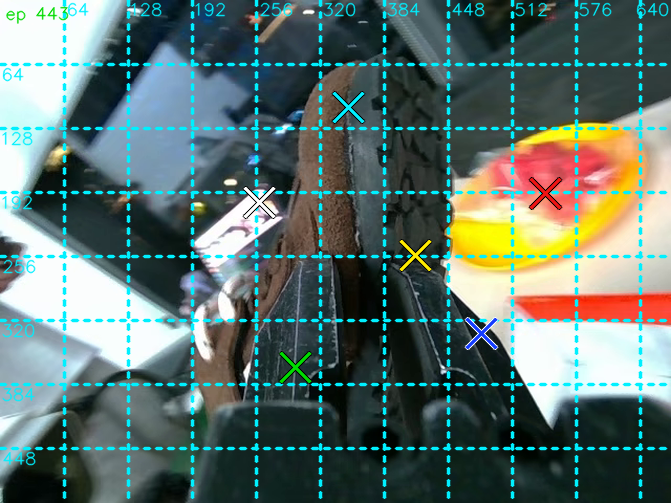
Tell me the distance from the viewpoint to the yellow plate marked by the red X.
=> Around 0.398m.
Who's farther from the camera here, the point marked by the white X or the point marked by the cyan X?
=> The point marked by the white X, by depth.
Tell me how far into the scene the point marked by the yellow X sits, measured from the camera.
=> It's about 0.120m away.
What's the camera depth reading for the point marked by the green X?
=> The depth is 0.063m.
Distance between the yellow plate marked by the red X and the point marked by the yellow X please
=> Best guess: 0.339m.
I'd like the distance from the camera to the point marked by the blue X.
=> About 0.071m from the camera.
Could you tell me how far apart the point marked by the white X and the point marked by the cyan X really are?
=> It's about 0.798m.
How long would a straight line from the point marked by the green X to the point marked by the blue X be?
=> It's about 0.033m.
